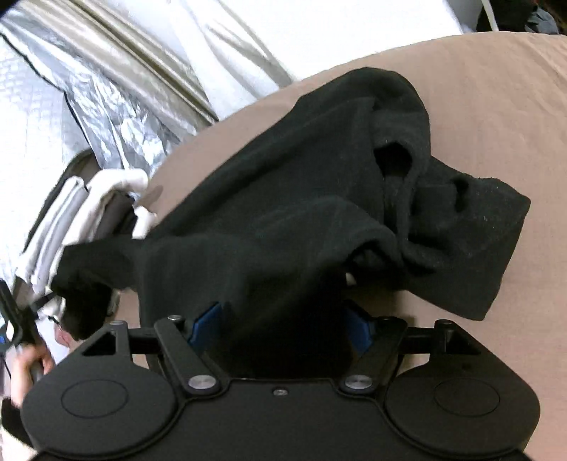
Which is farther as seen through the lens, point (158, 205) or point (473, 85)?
point (158, 205)

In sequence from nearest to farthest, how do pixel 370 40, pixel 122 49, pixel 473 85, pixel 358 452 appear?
pixel 358 452 → pixel 473 85 → pixel 370 40 → pixel 122 49

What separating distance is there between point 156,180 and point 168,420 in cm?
87.1

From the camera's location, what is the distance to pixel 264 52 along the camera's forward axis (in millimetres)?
572

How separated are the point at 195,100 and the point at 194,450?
54.35 inches

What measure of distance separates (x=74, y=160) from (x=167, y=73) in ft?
1.98

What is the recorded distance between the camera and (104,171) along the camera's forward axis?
0.51 m

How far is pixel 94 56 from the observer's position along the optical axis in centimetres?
75.8

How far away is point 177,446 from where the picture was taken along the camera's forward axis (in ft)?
0.12

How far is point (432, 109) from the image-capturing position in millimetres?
223

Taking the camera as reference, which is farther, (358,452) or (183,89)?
(183,89)

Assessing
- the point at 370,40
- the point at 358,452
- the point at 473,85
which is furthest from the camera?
the point at 370,40

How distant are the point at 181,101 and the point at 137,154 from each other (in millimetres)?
335

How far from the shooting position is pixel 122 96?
36.93 inches

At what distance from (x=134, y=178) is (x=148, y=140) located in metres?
0.72

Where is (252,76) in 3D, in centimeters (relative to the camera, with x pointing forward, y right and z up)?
(69.5, -8.4, 52.9)

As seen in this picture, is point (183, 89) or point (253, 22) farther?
point (183, 89)

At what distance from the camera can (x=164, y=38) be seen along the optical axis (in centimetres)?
92.6

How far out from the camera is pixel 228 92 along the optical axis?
79.3cm

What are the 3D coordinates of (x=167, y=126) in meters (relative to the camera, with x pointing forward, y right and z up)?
(1.131, -0.556, 0.598)

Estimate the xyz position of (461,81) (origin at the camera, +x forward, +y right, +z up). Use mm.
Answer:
(211, 217, 198)

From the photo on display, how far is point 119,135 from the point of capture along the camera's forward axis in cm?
101.0

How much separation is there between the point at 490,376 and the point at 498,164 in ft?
0.63
